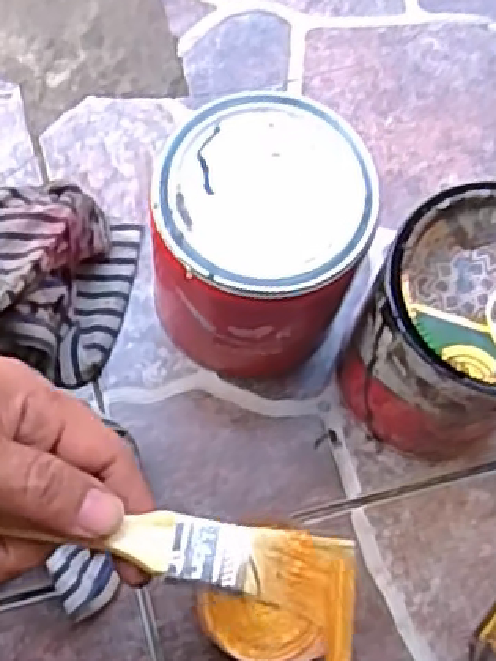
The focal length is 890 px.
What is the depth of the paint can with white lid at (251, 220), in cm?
47.2
